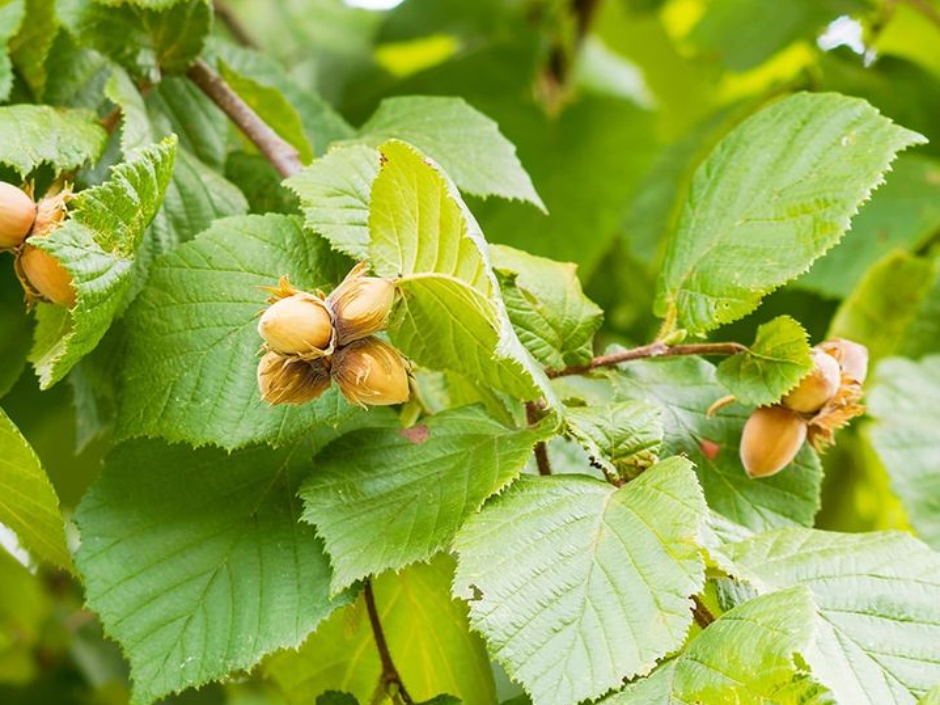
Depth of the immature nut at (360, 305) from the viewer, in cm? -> 47.4
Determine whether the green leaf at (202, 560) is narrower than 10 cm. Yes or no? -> yes
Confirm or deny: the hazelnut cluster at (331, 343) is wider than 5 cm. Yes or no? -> no
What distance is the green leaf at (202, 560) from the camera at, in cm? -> 52.4
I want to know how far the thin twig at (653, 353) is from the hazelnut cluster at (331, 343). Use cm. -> 10.9
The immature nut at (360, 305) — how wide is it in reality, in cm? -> 1.5
